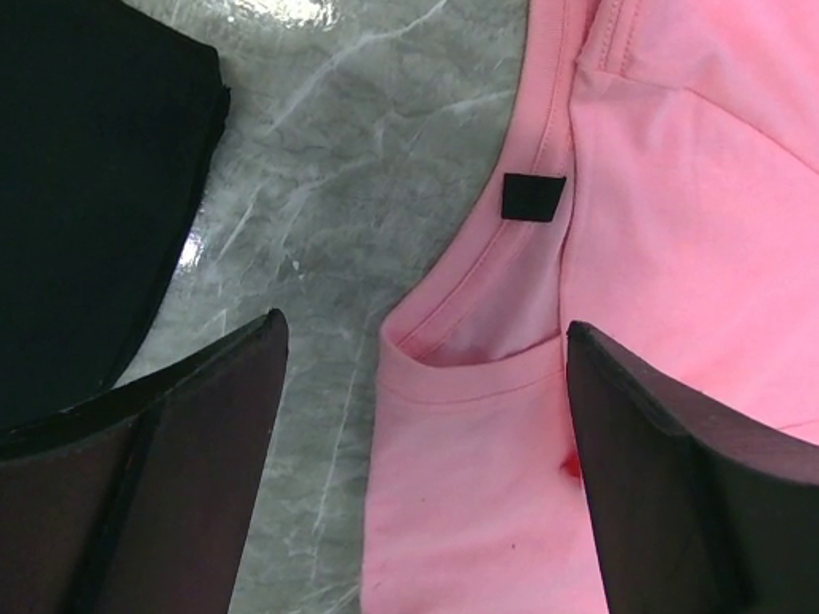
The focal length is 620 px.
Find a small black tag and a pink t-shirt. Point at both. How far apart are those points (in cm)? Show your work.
Small black tag: at (531, 198), depth ≈ 21.3 cm
Pink t-shirt: at (746, 123), depth ≈ 22.7 cm
Offset across the image ≈ 8.6 cm
Depth offset = 22.7 - 21.3 = 1.4 cm
Straight-line distance = √(offset across the image² + depth offset²) = √(8.6² + 1.4²) = 8.7 cm
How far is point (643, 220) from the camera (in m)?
0.231
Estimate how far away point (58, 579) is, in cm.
6.7
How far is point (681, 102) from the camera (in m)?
0.218
